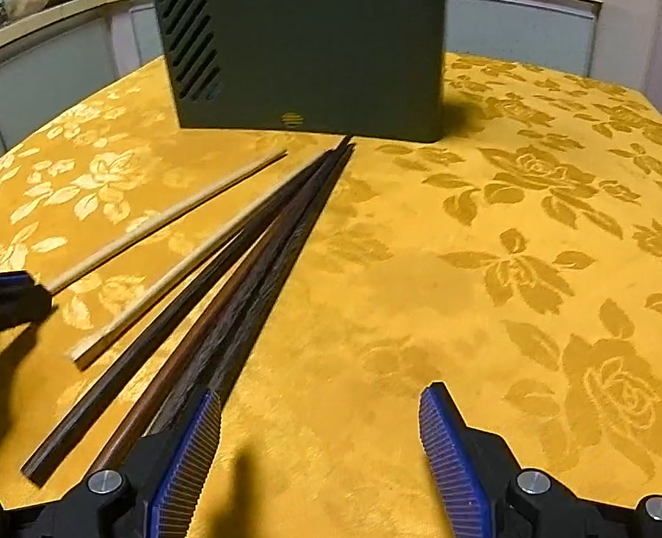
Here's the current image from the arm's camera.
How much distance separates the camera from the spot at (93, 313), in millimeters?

Its depth is about 186 millimeters.

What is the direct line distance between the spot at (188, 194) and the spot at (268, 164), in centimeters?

Around 5.5 centimeters.

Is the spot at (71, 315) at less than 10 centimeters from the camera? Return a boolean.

False

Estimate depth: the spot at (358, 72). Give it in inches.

It's roughly 11.0 inches from the lens.

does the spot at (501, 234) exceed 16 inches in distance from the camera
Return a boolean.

False

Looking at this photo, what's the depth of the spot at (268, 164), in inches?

The camera is 11.1 inches from the spot at (268, 164).

